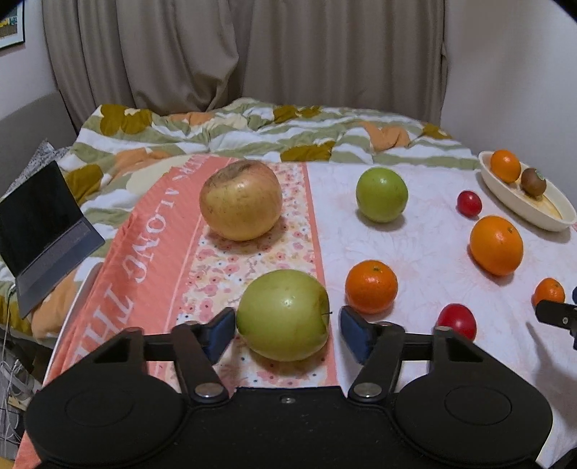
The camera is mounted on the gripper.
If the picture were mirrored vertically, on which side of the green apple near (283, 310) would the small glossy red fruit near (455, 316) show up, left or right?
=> right
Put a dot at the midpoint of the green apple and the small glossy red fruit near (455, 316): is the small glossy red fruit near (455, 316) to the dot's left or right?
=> right
